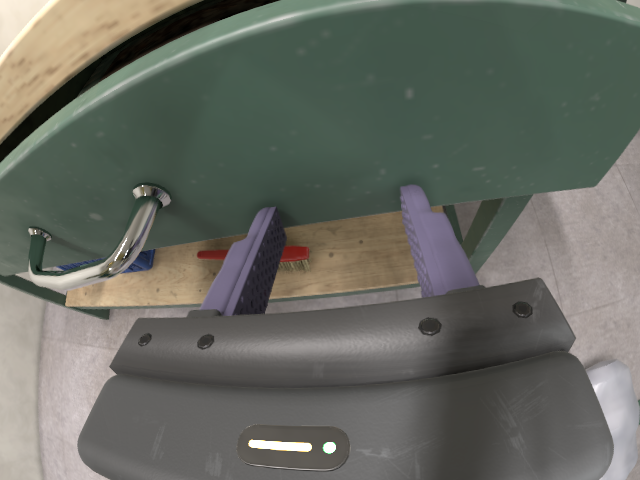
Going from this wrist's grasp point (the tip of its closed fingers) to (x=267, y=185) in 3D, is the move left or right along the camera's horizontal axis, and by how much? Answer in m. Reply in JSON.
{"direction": "left", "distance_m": 0.034}

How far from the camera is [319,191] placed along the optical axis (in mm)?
143

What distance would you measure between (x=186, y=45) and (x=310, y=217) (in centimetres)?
11.0

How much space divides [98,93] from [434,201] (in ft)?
0.531

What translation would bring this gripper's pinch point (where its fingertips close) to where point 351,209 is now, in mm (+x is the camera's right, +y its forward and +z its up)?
(6, 8, 3)

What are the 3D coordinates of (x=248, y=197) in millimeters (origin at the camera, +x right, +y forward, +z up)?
(-35, 144, 21)

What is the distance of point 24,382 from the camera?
3.170ft

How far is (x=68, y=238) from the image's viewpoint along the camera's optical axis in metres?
0.172

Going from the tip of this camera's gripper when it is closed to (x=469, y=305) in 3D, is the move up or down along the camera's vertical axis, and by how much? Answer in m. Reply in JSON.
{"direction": "down", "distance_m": 0.027}

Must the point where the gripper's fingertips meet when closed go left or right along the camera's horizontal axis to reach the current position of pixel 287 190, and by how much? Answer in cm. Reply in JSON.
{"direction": "left", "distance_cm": 2.5}

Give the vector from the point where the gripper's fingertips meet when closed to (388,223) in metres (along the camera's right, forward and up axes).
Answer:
(0.149, 0.548, 0.025)

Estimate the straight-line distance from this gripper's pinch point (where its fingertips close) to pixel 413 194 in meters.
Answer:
0.039

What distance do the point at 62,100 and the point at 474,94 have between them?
607 mm

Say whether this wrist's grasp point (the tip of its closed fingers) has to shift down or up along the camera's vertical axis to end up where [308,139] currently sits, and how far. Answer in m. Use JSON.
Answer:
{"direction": "up", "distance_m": 0.024}

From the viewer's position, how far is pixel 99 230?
16.5 cm

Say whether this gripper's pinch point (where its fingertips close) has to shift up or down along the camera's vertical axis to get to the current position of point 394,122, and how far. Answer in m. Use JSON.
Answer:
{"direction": "up", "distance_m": 0.029}

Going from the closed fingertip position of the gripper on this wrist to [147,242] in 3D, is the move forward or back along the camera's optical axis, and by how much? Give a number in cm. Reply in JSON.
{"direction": "forward", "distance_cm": 3.3}

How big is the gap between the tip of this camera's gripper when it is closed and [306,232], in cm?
59.0

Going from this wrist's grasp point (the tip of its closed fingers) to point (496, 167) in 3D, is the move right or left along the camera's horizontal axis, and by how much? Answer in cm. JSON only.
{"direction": "right", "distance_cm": 7.4}

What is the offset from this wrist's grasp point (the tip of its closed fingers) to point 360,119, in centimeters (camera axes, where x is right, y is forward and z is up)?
(0.4, -5.0, 2.9)
